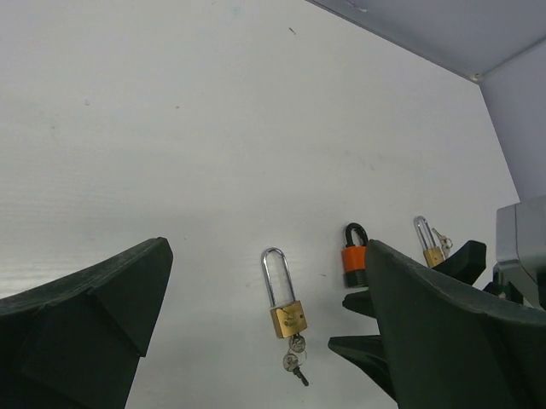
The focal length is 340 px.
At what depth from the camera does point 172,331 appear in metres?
0.25

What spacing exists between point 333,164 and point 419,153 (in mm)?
203

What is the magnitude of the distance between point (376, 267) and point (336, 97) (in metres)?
0.37

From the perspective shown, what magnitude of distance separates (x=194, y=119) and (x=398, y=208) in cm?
29.4

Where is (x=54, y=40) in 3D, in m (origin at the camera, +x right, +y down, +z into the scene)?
(-0.182, -0.137, 0.269)

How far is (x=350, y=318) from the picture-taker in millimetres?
351

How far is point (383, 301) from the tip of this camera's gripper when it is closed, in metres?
0.06

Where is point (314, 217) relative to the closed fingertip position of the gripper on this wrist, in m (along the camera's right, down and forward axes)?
(0.046, -0.005, 0.217)

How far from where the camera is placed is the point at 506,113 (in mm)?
793

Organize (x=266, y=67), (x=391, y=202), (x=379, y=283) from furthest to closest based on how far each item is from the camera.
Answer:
(x=391, y=202)
(x=266, y=67)
(x=379, y=283)

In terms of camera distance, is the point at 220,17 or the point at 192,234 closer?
the point at 192,234

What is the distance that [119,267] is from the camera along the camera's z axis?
0.11 meters

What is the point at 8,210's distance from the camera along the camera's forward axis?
8.62 inches

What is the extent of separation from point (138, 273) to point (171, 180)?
7.15 inches

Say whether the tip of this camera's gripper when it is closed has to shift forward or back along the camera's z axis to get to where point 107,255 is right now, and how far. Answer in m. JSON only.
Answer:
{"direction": "forward", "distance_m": 0.094}

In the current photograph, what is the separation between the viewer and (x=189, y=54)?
13.40 inches

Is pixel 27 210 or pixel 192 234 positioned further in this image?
pixel 192 234

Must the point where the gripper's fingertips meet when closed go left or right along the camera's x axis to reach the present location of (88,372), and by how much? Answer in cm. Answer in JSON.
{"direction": "left", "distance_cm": 4.6}

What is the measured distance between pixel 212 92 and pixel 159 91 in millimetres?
55

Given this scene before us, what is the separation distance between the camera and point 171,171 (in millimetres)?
291

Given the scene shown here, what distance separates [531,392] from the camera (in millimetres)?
56

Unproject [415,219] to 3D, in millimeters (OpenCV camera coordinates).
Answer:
(197, 16, 471)

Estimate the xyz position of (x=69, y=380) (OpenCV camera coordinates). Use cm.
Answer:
(-5.0, 4.2, 8.0)

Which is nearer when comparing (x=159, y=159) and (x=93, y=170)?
(x=93, y=170)

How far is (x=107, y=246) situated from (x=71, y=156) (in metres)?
0.07

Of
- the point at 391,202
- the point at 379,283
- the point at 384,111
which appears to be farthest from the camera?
the point at 384,111

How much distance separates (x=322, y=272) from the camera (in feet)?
1.15
